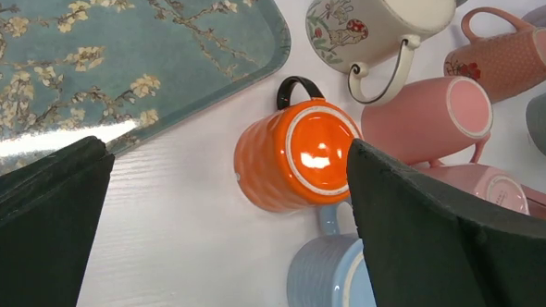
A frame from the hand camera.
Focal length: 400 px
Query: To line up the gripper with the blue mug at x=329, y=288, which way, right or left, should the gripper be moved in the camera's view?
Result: right
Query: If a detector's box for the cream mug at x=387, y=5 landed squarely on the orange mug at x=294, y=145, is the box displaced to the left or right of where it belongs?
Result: left
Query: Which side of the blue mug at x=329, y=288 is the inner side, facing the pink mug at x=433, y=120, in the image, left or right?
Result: right
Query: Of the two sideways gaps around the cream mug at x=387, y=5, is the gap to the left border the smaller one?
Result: no
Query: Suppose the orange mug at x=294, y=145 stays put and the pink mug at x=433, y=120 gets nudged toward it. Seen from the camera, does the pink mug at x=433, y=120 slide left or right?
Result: left
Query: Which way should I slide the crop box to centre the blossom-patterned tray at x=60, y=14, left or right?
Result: left
